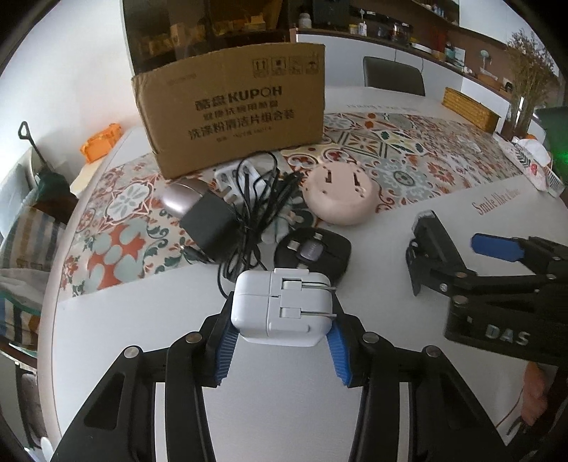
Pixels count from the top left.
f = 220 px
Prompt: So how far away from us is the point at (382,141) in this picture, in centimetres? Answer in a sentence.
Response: The distance from the camera to the point at (382,141) is 31.0 cm.

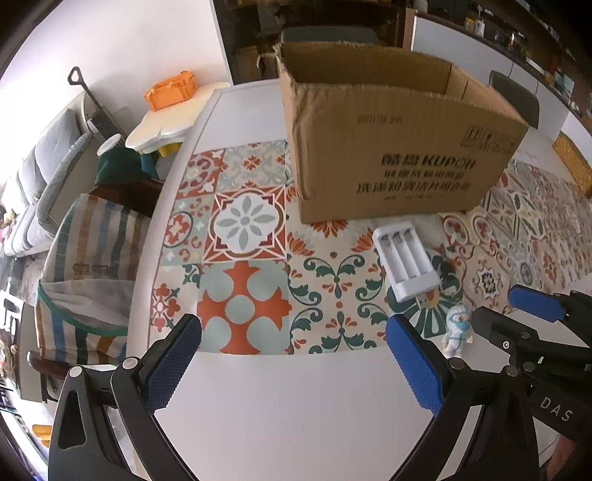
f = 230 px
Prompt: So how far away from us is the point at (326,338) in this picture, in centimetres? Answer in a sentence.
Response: The distance from the camera to the point at (326,338) is 18.5 cm.

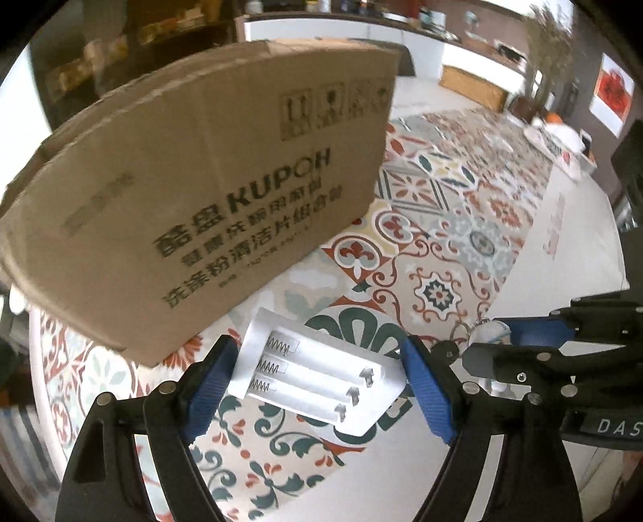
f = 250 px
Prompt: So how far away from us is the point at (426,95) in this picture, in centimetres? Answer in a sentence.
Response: The distance from the camera to the point at (426,95) is 50.3 cm.

